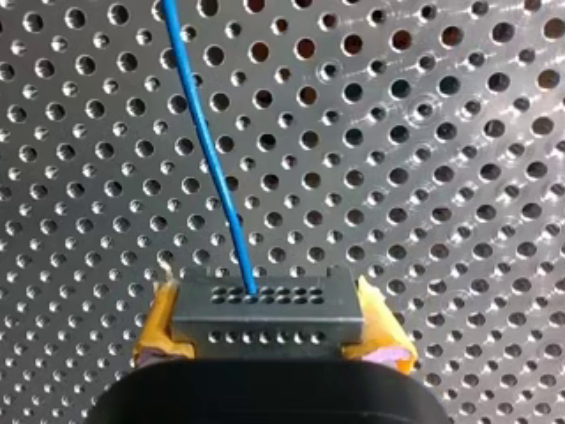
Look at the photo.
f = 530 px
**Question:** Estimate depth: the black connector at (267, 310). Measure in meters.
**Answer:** 0.113m

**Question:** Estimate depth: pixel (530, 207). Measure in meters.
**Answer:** 0.259m

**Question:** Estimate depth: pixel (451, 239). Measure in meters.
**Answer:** 0.264m

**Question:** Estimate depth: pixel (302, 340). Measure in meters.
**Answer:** 0.113m

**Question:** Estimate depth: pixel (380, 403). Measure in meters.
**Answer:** 0.078m

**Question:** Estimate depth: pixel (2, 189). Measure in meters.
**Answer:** 0.276m

